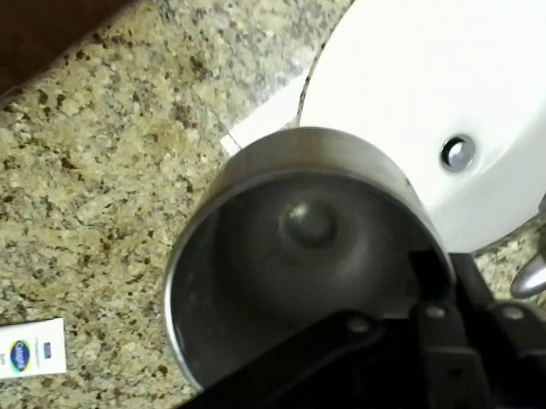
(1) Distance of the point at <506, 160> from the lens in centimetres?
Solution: 59.4 centimetres
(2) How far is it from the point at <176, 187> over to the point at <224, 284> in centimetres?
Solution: 33.0 centimetres
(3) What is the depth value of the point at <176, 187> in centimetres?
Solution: 51.8 centimetres
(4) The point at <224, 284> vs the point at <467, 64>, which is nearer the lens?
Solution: The point at <224, 284>
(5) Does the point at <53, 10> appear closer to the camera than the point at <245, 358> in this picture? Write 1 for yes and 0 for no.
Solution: 0
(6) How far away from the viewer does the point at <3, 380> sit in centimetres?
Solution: 55.4 centimetres
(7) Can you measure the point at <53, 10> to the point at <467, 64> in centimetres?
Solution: 104.5 centimetres
